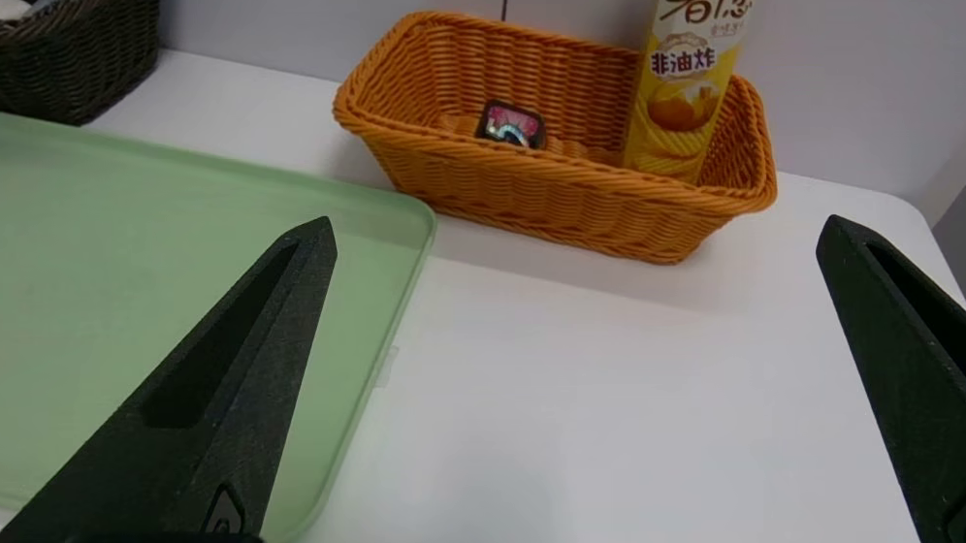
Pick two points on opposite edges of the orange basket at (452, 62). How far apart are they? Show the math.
Actual span ≈ 29.1 cm
Opposite edges: (340, 87), (775, 188)
Apparent span = √((775 − 340)² + (188 − 87)²) = 447 px
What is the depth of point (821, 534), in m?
0.323
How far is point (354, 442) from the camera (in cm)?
32.9
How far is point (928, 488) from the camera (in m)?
0.082
